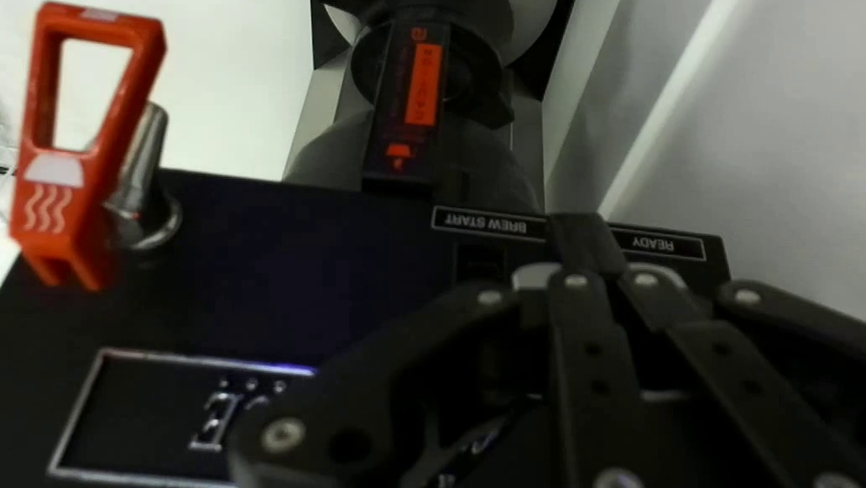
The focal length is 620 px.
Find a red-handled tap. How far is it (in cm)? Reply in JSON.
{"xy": [91, 152], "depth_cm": 13.9}
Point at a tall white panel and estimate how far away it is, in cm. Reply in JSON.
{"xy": [809, 94], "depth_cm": 27.8}
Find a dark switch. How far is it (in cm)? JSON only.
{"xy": [481, 263], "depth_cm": 18.9}
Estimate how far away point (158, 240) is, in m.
0.180
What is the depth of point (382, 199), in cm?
20.1
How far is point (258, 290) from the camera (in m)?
0.176
